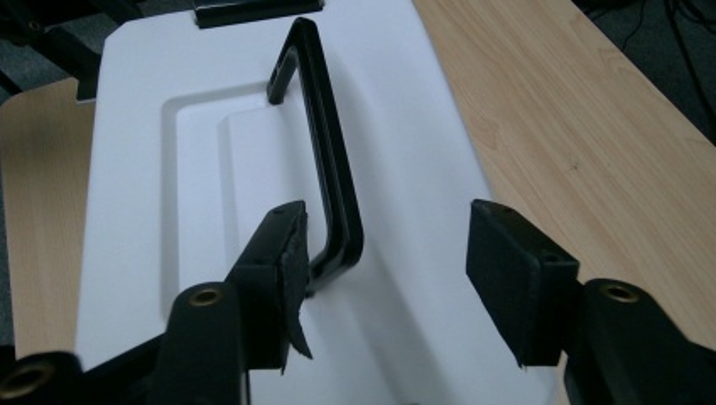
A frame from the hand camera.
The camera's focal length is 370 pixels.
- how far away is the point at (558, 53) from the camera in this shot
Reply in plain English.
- The estimated depth of the point at (558, 53) from the camera is 387 millimetres.
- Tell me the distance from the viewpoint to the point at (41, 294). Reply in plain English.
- The point at (41, 294) has a depth from the camera of 288 millimetres.
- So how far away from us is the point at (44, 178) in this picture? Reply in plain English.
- Measured from the camera, the point at (44, 178) is 330 millimetres away.
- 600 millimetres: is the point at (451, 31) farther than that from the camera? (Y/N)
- N.
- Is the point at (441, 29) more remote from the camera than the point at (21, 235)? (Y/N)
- Y.
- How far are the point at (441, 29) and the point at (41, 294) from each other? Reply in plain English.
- The point at (41, 294) lies at a distance from the point at (441, 29) of about 448 millimetres.
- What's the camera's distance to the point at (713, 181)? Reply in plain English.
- The depth of the point at (713, 181) is 326 millimetres.
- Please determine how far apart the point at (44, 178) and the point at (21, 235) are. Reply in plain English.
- Measured point to point, the point at (44, 178) and the point at (21, 235) are 55 millimetres apart.
